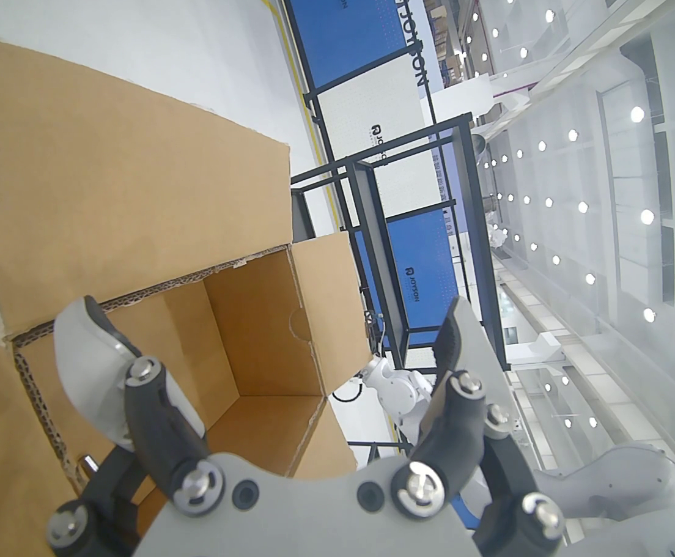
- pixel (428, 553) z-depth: 5.6 centimetres
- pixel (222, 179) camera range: 22.7 centimetres
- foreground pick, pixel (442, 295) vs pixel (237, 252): pixel (237, 252)
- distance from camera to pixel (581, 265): 507.8 centimetres
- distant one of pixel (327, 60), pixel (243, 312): pixel (327, 60)
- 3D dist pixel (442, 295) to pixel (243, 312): 300.0 centimetres
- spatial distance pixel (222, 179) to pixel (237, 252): 6.2 centimetres
